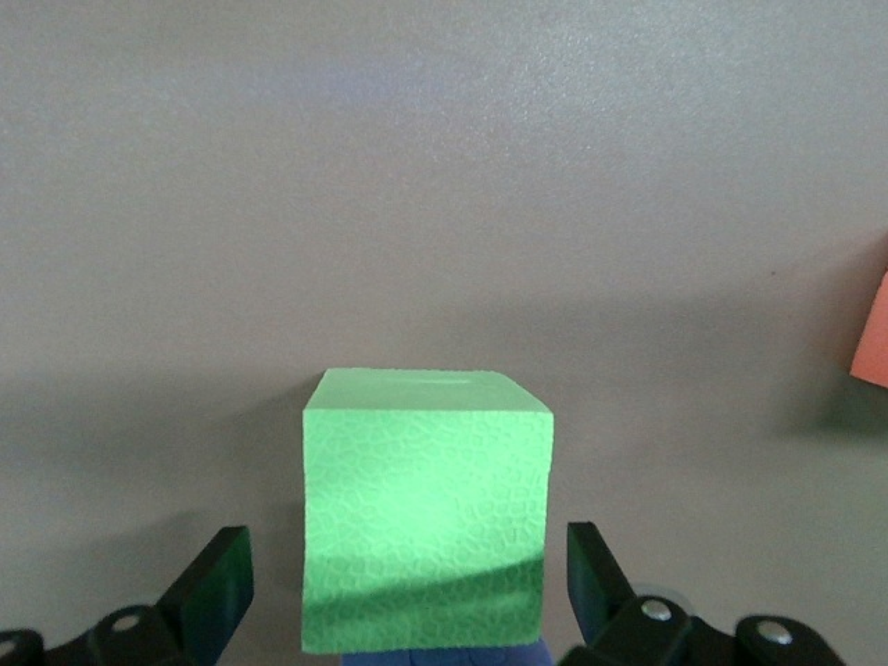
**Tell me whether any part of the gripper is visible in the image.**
Yes, parts of the gripper are visible at the bottom of the image.

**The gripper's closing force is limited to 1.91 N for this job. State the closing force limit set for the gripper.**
1.91 N

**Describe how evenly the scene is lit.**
The lighting is uneven, with a bright patch near the top and soft shadows across the lower half.

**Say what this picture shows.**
A green block with a textured front sits between two black gripper fingers on a plain grey surface, with something blue below it and part of a reddish-orange object at the right edge.

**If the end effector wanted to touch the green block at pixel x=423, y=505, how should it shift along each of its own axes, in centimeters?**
right: 0.5 cm, up: 2.2 cm, back: 3.0 cm

